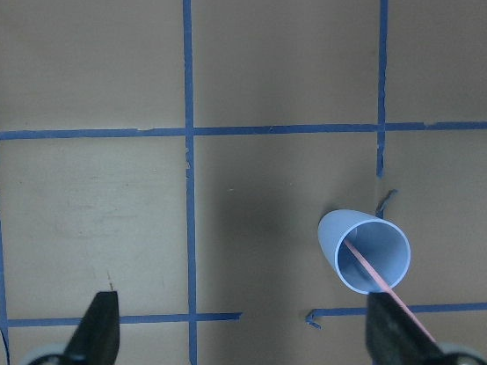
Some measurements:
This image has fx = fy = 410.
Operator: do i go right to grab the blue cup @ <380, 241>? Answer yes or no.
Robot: Yes
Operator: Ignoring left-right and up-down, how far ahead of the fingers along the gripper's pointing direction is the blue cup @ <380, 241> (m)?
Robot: Close to 0.305 metres.
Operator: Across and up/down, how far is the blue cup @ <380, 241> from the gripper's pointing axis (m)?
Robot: Move 0.187 metres to the right and 0.075 metres down.
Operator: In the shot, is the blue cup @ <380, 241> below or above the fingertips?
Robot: In the shot, the blue cup @ <380, 241> is above the fingertips.
